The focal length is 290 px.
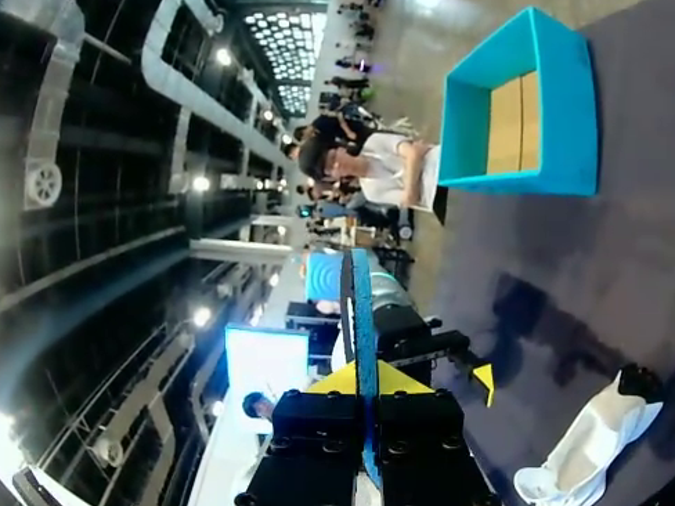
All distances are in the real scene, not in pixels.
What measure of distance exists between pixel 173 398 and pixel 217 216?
177.55 inches

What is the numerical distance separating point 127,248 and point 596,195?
18.524 ft

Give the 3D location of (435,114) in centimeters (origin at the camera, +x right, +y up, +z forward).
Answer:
(109.6, 162.7, 297.4)

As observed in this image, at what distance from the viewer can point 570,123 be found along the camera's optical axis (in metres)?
0.287

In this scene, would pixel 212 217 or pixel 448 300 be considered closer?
pixel 448 300

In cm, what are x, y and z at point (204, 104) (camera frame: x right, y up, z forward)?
(-312.1, 334.1, 552.2)

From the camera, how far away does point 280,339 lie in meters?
2.090

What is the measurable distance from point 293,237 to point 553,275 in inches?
272.07

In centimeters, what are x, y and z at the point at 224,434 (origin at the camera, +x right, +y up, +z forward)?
(-149.5, -227.3, 297.6)

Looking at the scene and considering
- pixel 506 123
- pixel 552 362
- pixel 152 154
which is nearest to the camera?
pixel 552 362

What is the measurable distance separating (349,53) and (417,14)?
2.948 meters

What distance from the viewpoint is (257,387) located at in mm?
2135

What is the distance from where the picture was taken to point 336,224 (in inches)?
211.94

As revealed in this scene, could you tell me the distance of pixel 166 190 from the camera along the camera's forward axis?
5.140 m

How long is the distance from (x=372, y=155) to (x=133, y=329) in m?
4.904

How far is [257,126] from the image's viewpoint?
7235mm

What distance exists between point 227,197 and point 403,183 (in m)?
6.392

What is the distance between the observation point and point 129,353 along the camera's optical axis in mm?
3846

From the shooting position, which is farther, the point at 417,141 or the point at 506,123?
the point at 417,141

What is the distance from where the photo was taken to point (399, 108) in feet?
14.466

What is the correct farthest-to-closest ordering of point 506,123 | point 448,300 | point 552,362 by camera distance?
point 448,300
point 506,123
point 552,362

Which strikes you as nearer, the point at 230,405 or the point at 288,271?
the point at 230,405

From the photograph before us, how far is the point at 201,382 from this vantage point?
5.640 meters
